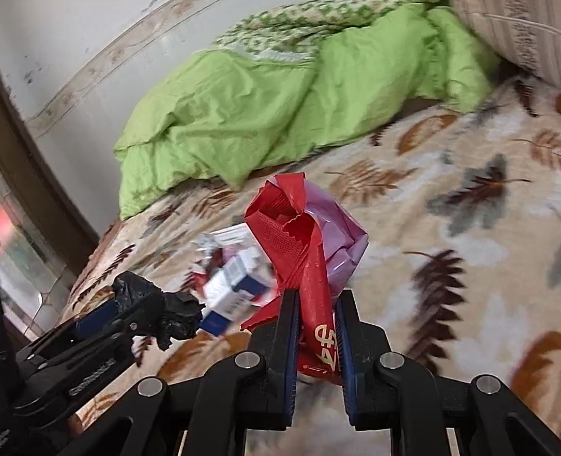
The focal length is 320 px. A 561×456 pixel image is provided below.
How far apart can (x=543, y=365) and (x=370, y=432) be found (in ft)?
0.503

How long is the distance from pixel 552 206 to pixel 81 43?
4.638ft

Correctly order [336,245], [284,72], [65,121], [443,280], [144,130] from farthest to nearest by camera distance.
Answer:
1. [65,121]
2. [144,130]
3. [284,72]
4. [443,280]
5. [336,245]

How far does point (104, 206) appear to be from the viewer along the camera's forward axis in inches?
49.52

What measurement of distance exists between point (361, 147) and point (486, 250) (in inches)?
15.63

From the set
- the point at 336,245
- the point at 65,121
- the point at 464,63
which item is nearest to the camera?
the point at 336,245

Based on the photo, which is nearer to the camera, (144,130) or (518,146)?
(518,146)

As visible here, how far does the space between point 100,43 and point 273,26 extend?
0.660 m

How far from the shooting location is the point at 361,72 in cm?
64.2

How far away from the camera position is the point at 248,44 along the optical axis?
73.3 cm

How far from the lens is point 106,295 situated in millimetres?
609

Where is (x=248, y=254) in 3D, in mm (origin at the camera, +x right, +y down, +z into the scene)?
(-38, 31, 372)

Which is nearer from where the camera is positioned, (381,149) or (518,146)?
(518,146)

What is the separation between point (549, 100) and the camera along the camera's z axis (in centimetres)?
43.4

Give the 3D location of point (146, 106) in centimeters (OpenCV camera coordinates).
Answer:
(-39.8, -34.7, 82.2)

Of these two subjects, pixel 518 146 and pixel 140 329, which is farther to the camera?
pixel 518 146

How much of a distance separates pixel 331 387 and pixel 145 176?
75.6cm

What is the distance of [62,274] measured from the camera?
1015 mm

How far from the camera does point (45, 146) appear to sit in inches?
41.19

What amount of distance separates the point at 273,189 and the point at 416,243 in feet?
0.902

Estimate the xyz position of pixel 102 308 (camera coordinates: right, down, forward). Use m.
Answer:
(-0.153, 0.069, 0.235)

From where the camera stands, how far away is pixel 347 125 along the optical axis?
67.0 cm

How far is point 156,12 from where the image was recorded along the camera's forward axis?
83.5cm
